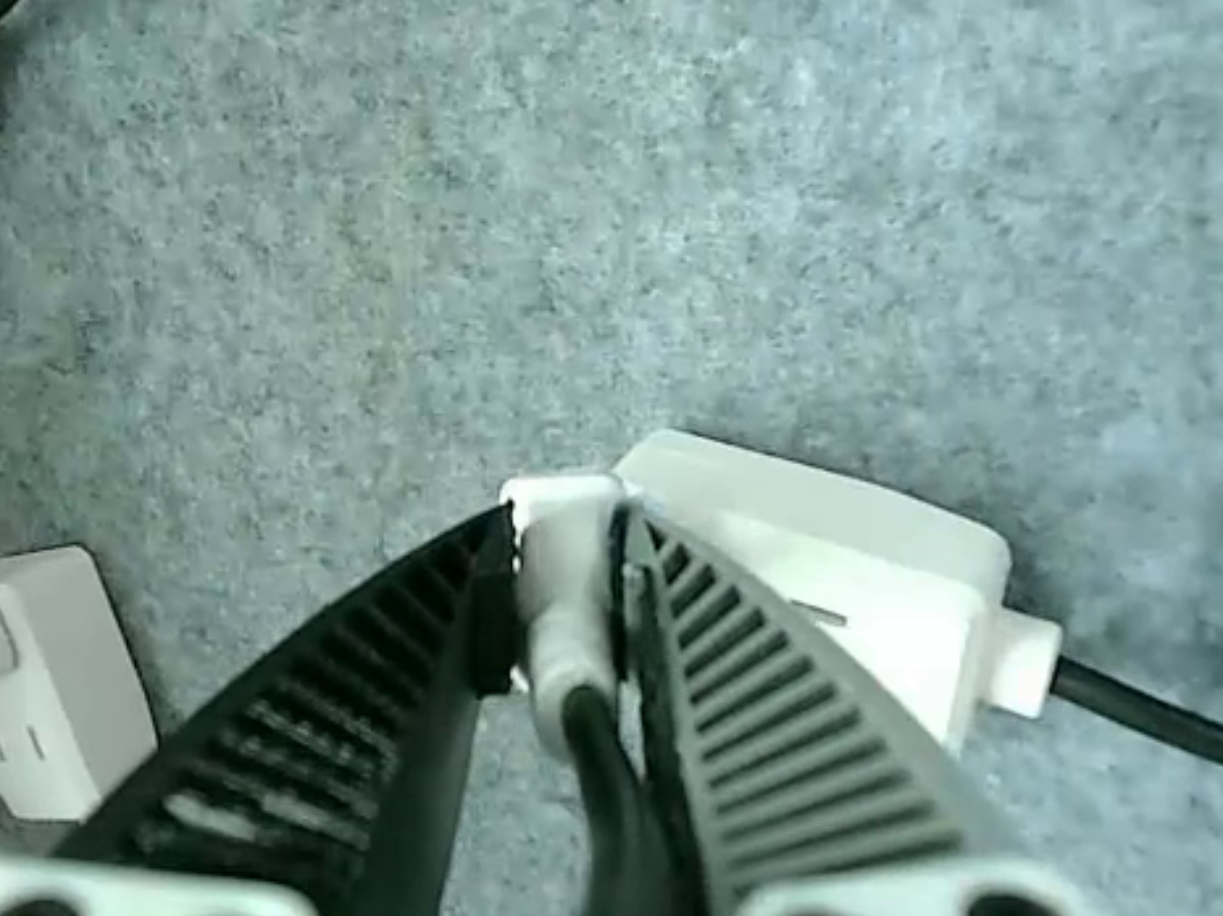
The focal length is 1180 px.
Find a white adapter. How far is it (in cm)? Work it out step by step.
Pixel: (892, 572)
Endpoints: (728, 445), (1042, 696)
Size in the image = sqrt((1042 - 728)^2 + (696 - 445)^2) = 402 px
Physical size ≈ 4.7 cm
Distance = focal length * physical size / size in the image = 1180 * 4.7 / 402 = 13.8 cm
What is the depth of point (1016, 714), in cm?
15.2
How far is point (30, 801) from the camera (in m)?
0.23
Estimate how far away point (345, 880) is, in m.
0.08
